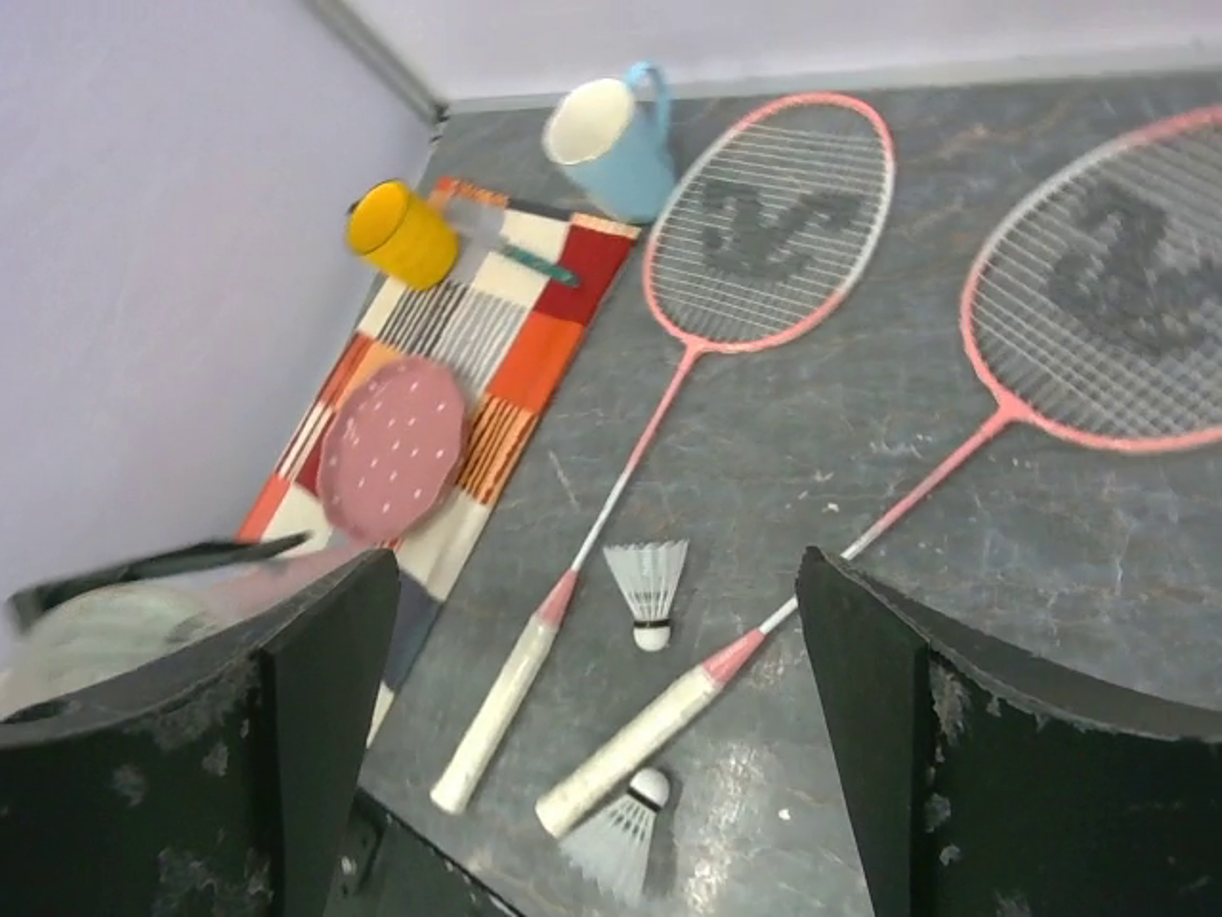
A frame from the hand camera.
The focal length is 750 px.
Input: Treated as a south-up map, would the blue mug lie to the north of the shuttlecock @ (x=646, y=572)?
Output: no
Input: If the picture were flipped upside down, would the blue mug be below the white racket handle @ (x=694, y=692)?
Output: yes
